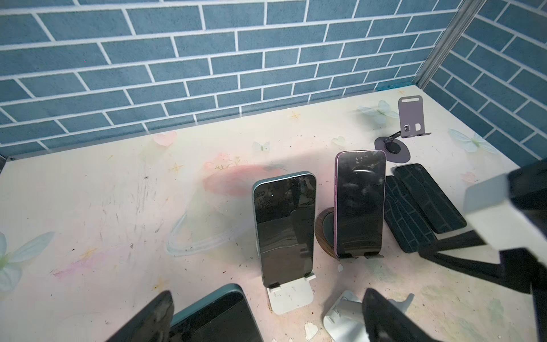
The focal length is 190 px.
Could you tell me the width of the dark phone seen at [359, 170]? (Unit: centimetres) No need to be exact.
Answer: 7 cm.
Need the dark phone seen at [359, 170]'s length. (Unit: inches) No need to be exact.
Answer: 6 in.
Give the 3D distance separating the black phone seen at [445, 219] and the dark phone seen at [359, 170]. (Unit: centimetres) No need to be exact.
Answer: 25 cm.
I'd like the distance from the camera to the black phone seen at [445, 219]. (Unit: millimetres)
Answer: 367 mm.
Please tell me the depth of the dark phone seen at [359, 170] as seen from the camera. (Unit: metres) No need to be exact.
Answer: 0.26 m.
